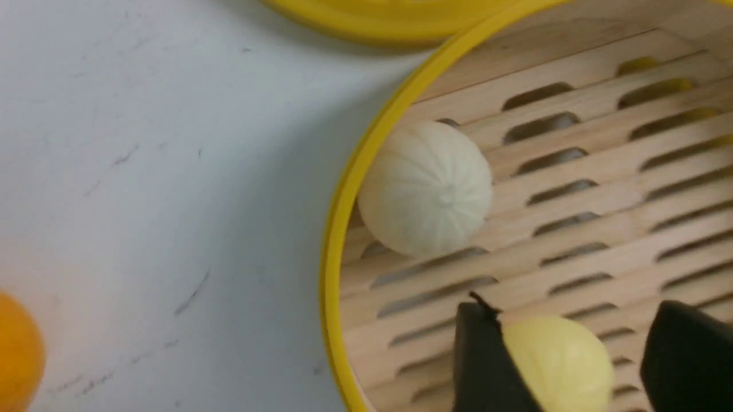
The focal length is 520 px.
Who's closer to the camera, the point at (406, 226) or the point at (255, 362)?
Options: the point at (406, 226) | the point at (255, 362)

the point at (406, 226)

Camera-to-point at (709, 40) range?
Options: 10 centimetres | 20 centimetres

20 centimetres

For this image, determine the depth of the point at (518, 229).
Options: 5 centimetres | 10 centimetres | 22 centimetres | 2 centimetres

22 centimetres

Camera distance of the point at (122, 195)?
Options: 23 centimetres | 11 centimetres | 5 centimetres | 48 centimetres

23 centimetres

